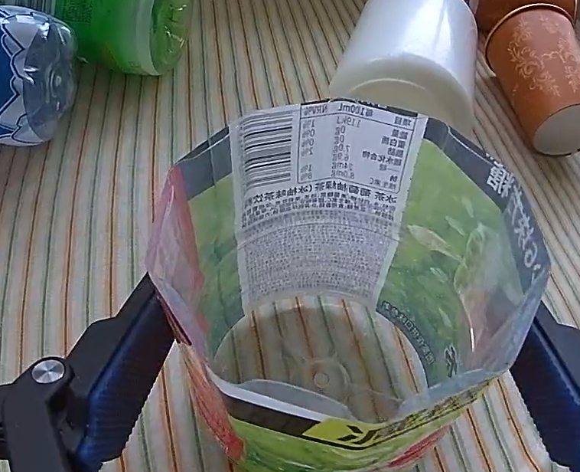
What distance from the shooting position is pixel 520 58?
10.09 inches

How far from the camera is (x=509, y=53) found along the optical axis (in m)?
0.26

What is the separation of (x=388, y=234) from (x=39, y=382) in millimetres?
99

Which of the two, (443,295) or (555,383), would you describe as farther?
(443,295)

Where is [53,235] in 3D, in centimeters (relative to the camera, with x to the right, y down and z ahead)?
(-10.3, 0.3, 18.7)

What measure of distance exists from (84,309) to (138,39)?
13.2 centimetres

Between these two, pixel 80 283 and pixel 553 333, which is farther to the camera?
pixel 80 283

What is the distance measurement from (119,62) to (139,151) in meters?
0.05

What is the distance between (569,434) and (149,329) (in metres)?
0.08

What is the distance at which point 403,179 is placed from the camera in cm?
12.0

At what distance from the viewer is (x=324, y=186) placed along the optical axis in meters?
0.13

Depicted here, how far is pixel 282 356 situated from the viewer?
0.17m

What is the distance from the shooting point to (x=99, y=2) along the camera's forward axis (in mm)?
205

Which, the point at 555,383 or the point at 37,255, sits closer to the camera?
the point at 555,383

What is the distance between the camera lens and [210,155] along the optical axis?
111 millimetres

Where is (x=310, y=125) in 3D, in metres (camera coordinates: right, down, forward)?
(0.005, -0.028, 0.118)

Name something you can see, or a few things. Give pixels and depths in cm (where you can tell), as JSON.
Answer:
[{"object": "green bottle cup", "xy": [116, 18], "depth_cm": 20.6}, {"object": "green grapefruit label", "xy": [346, 305]}]

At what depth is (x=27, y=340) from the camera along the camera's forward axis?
160 millimetres
